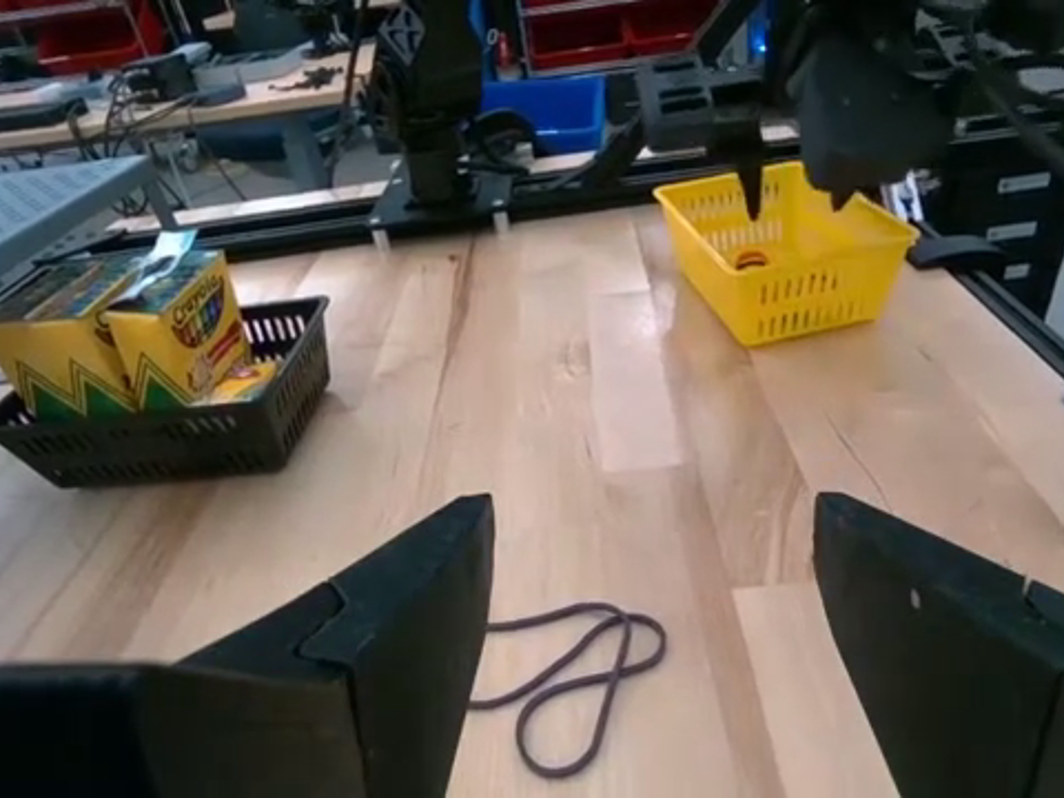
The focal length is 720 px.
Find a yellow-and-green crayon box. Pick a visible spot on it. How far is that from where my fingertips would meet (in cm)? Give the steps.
Where the fingertips would meet: at (659, 531), depth ~ 11.0 cm
Yellow-and-green crayon box: at (43, 333), depth ~ 33.8 cm
Forward = object depth - fingertip depth = 33.8 - 11.0 = 22.8 cm
Right of the fingertips ~ -27.2 cm
Down from the fingertips ~ -5.3 cm
Distance = sqrt(forward**2 + right**2 + down**2) = sqrt(22.8**2 + (-27.2)**2 + (-5.3)**2) = 35.9 cm
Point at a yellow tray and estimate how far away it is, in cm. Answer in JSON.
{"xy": [792, 273], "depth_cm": 39.5}
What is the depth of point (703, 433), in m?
0.365
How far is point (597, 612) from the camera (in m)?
0.281
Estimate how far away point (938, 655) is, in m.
0.074
